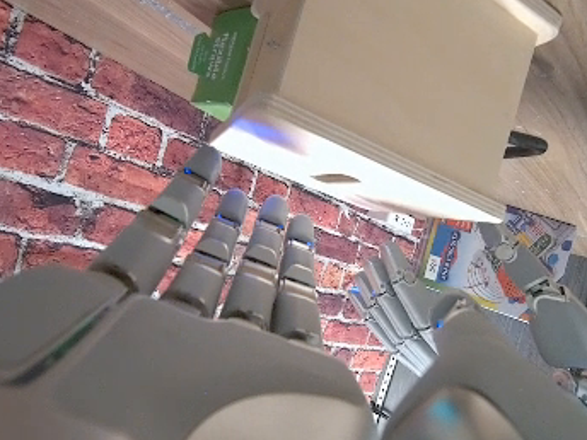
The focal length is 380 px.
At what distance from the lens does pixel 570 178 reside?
425 millimetres

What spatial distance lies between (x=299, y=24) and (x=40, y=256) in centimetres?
57.6

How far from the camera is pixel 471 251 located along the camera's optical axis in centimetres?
63.4

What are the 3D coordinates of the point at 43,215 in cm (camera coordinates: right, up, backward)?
(-37.1, 0.5, -56.6)

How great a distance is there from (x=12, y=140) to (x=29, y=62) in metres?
0.101

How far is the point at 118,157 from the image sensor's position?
0.617 metres

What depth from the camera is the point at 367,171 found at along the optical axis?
19.6 centimetres

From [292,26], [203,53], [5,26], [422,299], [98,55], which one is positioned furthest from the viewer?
[98,55]

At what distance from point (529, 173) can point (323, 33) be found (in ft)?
1.300

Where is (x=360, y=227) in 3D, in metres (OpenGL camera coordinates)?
(0.193, -0.021, -1.081)

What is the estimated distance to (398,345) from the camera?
284mm

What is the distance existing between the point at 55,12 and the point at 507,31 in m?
0.503

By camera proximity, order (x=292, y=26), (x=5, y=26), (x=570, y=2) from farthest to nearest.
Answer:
(x=5, y=26), (x=570, y=2), (x=292, y=26)

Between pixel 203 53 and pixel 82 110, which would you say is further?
pixel 82 110

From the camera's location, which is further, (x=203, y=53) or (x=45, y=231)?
(x=45, y=231)

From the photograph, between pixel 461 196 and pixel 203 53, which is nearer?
pixel 461 196

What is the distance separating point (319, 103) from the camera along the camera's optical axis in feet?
0.548

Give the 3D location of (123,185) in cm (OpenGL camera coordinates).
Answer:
(-28.1, 5.3, -63.1)

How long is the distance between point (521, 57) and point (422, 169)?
0.282 feet

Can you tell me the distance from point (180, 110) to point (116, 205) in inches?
7.28

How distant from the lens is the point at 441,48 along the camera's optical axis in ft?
0.610

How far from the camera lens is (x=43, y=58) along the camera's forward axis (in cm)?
52.3

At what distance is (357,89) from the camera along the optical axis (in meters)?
0.173
